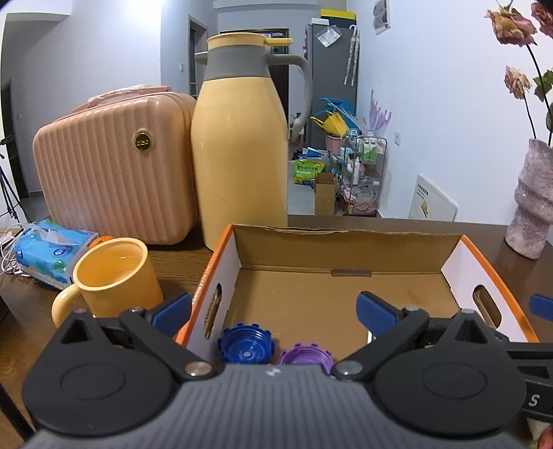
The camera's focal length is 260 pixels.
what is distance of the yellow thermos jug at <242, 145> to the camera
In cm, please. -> Close to 31.1 centimeters.
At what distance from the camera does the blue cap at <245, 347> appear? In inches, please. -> Estimated at 9.1 inches.
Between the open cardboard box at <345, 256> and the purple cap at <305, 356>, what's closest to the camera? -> Going with the purple cap.
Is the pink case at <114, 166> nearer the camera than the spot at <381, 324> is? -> No.
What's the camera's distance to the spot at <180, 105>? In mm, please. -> About 318 millimeters.
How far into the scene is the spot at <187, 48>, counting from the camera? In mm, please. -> It's 2521 millimeters away.
